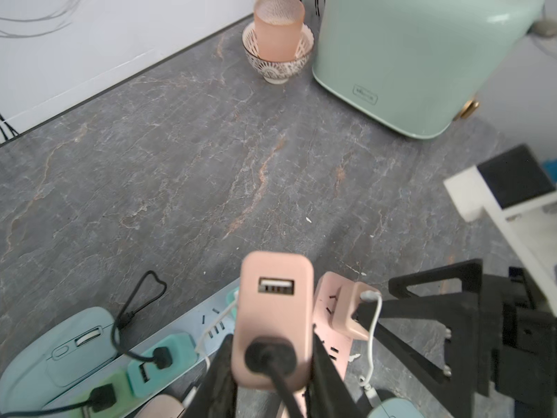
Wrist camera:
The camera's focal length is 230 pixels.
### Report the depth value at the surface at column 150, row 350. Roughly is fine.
I'd say 18 cm.

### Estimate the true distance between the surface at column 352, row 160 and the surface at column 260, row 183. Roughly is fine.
Looks like 14 cm.

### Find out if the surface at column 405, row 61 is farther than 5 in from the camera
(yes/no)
yes

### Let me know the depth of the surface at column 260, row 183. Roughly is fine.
33 cm.

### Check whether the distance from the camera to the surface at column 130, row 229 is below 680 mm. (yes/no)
yes

